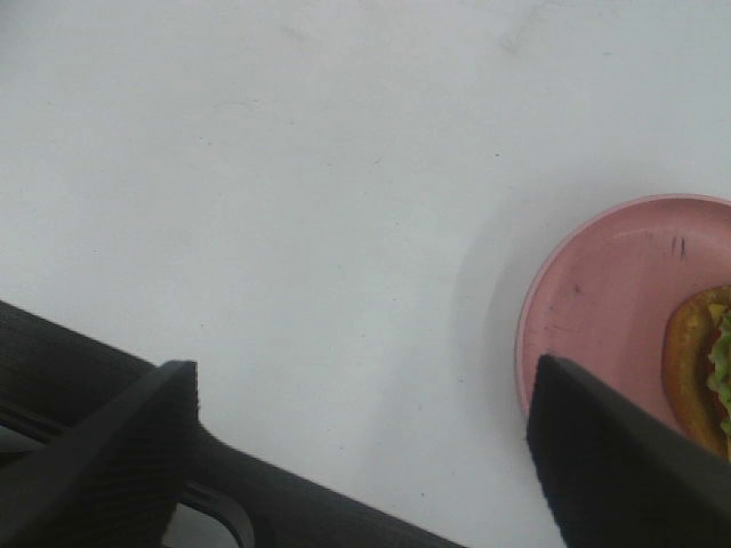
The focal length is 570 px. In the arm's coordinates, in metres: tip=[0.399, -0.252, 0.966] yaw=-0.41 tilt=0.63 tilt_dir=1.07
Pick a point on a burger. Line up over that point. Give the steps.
Burger: at (698, 367)
Spot straight below the gripper: (332, 402)
Error right in the image ≈ 0.199 m
Error up in the image ≈ 0.020 m
Image right, in the arm's axes = (cos(yaw), sin(yaw)) = (cos(-0.41), sin(-0.41)) = (0.917, -0.399)
Image up, in the arm's axes = (-sin(yaw), cos(yaw)) = (0.399, 0.917)
Move = error right × image right + error up × image up = 0.199 × (0.917, -0.399) + 0.020 × (0.399, 0.917) = (0.190, -0.061) m
Goal = tip + move = (0.399, -0.252) + (0.190, -0.061) = (0.589, -0.313) m
Distance to move = √(0.190² + (-0.061)²) = 0.200 m
Lined up before the move (within 0.02 m)? 0.200 ≥ 0.02, so no
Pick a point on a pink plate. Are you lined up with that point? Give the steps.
Pink plate: at (594, 297)
Spot straight below the gripper: (332, 402)
Error right in the image ≈ 0.157 m
Error up in the image ≈ 0.062 m
Image right, in the arm's axes = (cos(yaw), sin(yaw)) = (cos(-0.41), sin(-0.41)) = (0.917, -0.399)
Image up, in the arm's axes = (-sin(yaw), cos(yaw)) = (0.399, 0.917)
Move = error right × image right + error up × image up = 0.157 × (0.917, -0.399) + 0.062 × (0.399, 0.917) = (0.169, -0.006) m
Goal = tip + move = (0.399, -0.252) + (0.169, -0.006) = (0.568, -0.258) m
Distance to move = √(0.169² + (-0.006)²) = 0.169 m
Lined up (within 0.02 m)? 0.169 ≥ 0.02, so no
